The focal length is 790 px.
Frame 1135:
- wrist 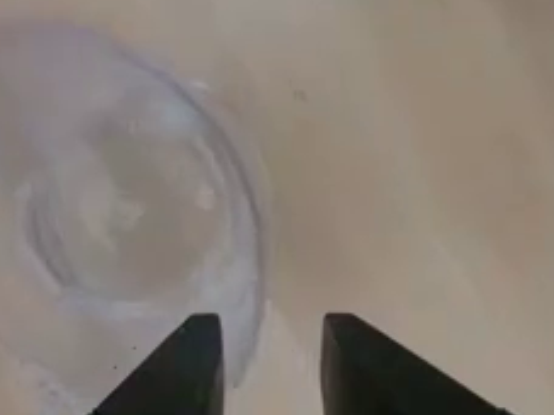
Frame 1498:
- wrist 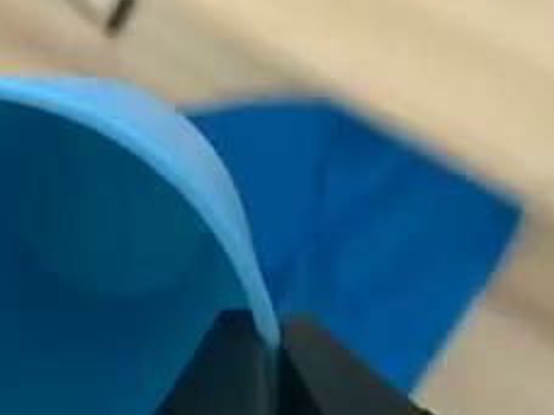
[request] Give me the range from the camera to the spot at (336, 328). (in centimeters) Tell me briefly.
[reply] I'd estimate 43 cm.
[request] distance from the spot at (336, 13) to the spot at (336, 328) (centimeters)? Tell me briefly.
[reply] They're about 18 cm apart.
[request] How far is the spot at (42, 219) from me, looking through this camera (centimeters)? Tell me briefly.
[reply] About 18 cm.
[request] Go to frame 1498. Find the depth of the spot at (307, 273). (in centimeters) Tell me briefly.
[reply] Roughly 44 cm from the viewpoint.
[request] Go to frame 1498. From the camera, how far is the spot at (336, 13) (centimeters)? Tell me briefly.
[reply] Somewhere near 32 cm.
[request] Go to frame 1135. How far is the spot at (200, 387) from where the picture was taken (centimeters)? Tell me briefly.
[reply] 8 cm, roughly.
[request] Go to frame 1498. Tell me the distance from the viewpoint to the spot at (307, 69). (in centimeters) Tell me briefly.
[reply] Depth: 32 cm.
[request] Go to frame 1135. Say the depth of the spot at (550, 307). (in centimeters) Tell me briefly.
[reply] 19 cm.
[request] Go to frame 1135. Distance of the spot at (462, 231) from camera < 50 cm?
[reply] Yes
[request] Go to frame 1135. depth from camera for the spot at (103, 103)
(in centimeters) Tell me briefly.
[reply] It's 19 cm away.
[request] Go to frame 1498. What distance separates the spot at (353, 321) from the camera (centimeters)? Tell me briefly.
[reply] Looks like 43 cm.
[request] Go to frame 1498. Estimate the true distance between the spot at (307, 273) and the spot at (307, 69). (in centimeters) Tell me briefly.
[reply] Approximately 15 cm.
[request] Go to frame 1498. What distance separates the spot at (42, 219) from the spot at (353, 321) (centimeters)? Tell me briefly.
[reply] Around 28 cm, point to point.
